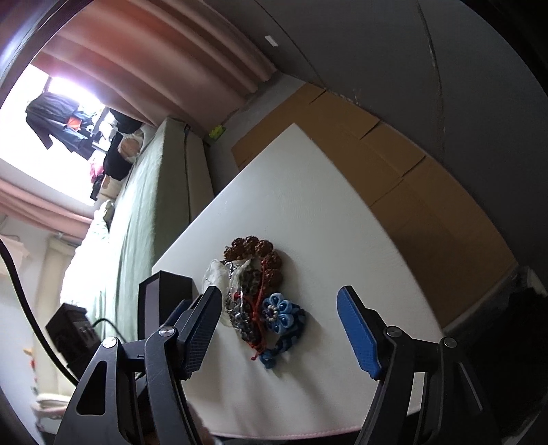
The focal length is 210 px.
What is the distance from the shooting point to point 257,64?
3.665ft

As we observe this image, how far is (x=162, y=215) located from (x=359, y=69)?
81.0 centimetres

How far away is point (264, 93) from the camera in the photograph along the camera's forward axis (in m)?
1.293

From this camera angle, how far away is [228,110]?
53.26 inches

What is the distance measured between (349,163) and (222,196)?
1.809 feet

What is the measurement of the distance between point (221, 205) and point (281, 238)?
0.140m

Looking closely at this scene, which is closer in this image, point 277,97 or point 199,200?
point 199,200

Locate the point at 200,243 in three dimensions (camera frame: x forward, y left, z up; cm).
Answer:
(33.0, 12.5, -1.3)

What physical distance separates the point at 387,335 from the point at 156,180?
857 mm

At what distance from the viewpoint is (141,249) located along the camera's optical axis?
0.545 m

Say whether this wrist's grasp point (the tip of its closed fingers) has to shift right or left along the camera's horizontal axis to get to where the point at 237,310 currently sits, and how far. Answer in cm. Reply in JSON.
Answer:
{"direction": "left", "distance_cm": 3.9}

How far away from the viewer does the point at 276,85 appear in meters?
1.246

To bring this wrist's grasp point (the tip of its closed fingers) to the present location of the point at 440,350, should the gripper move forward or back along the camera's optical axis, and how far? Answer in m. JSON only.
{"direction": "back", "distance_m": 0.071}

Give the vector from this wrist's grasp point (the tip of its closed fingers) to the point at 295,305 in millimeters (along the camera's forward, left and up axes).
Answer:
(54, -15, -26)

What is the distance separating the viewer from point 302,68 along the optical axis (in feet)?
2.910

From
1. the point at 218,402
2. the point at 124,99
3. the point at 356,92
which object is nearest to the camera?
the point at 218,402

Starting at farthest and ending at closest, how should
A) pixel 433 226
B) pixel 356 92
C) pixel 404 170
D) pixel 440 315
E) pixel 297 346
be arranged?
pixel 356 92 > pixel 404 170 > pixel 433 226 > pixel 440 315 > pixel 297 346

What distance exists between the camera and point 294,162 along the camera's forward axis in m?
0.250

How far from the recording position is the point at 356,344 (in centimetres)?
8.1

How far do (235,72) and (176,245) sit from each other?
4.453 feet

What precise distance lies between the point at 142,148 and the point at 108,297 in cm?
106.9

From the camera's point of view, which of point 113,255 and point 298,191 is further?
point 113,255

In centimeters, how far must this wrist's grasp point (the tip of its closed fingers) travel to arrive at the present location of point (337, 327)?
7.2

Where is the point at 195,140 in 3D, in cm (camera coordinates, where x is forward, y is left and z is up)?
(128.6, 56.6, 66.2)

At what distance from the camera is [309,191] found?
0.223 meters

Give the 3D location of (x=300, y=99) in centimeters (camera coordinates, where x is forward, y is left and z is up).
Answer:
(101.4, -13.6, 77.5)

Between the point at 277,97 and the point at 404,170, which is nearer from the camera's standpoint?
the point at 404,170
